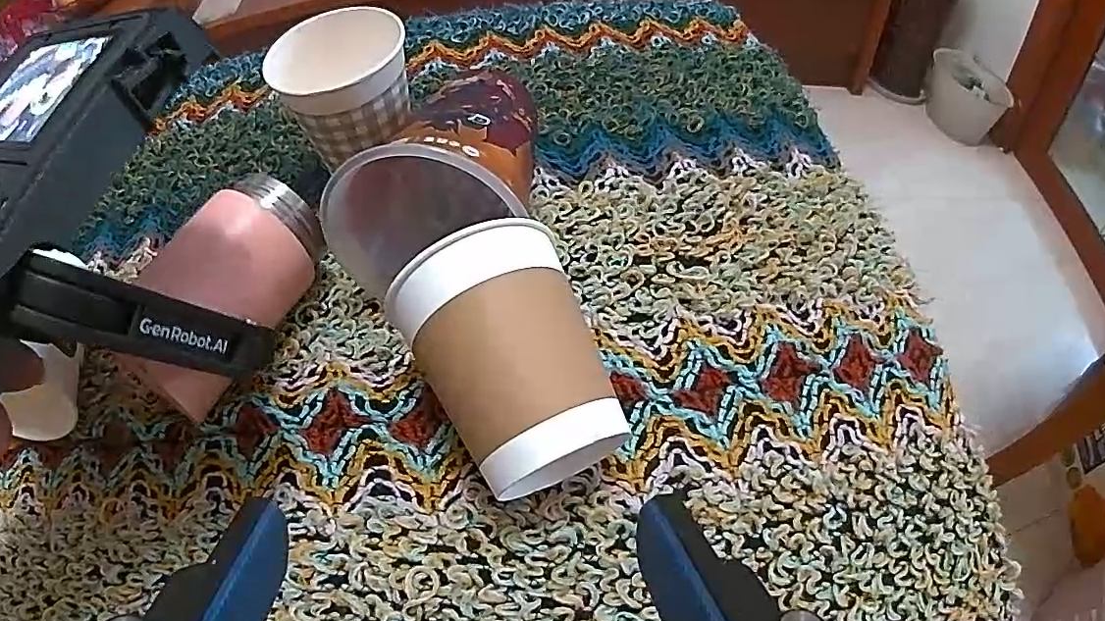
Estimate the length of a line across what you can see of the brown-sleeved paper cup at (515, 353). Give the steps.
True size ≈ 5.6 cm
Edge pixels: (436, 393), (583, 320)
Size in the image = √((583 - 436)² + (393 - 320)²) = 164 px
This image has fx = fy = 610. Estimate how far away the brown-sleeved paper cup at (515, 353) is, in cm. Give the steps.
Distance from the camera = focal length · true size / size in the image = 610 · 5.6 / 164 = 20.8 cm
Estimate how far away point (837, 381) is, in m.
0.229
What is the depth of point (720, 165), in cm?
30.4
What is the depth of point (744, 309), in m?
0.255
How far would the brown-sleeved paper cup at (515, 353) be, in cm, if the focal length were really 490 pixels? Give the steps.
Distance from the camera = focal length · true size / size in the image = 490 · 5.6 / 164 = 16.7 cm
